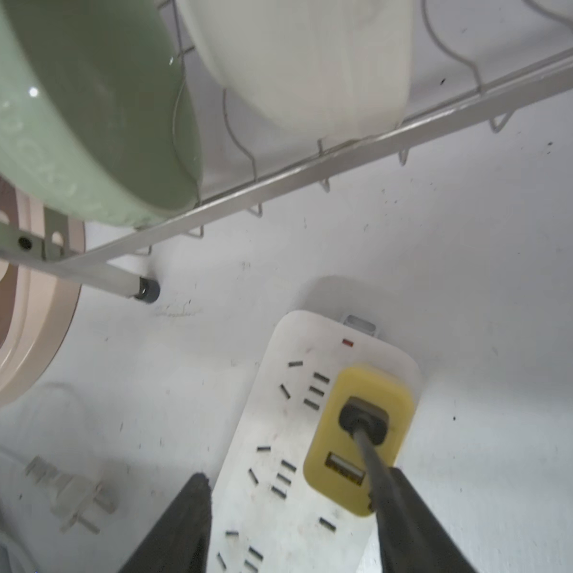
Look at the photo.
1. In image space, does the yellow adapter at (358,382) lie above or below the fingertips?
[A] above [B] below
A
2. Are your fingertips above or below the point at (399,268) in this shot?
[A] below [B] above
A
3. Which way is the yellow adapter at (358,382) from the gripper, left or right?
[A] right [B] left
A
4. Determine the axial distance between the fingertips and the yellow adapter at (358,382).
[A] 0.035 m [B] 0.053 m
A
